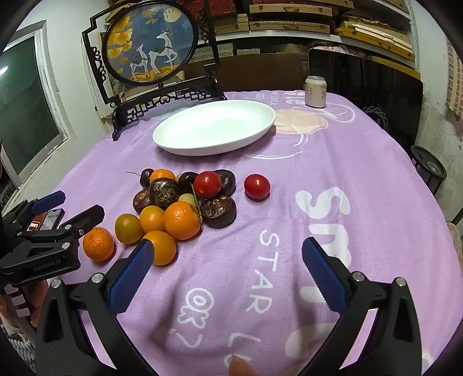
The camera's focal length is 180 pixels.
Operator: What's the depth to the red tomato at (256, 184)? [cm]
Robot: 20.4 cm
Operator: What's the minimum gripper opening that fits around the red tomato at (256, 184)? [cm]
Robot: 3.1 cm
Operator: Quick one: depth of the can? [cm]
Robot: 38.6 cm
